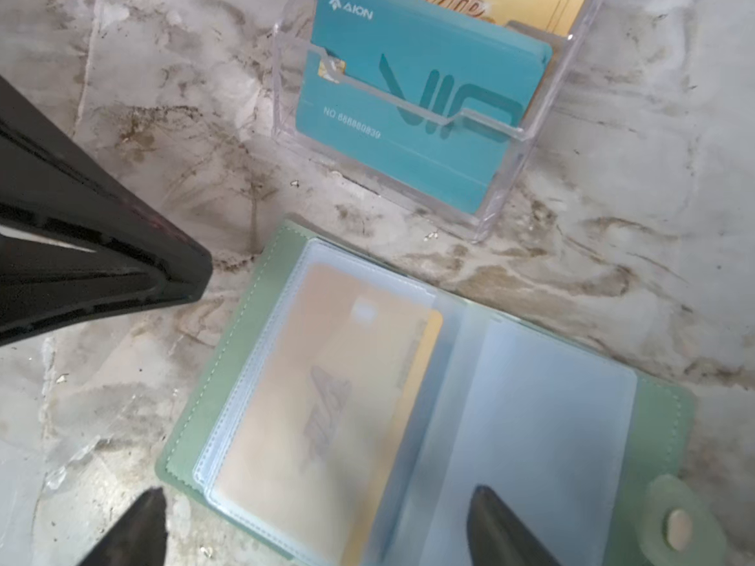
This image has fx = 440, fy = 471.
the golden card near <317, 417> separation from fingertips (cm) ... 5.9
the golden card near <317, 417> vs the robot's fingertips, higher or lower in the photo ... higher
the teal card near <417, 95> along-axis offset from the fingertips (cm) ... 11.1
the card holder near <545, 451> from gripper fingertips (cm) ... 9.1
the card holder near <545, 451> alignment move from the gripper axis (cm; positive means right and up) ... 7.6, -2.9
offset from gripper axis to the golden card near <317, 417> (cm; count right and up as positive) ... 0.1, -2.7
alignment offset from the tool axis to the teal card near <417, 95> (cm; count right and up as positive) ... 4.0, 6.7
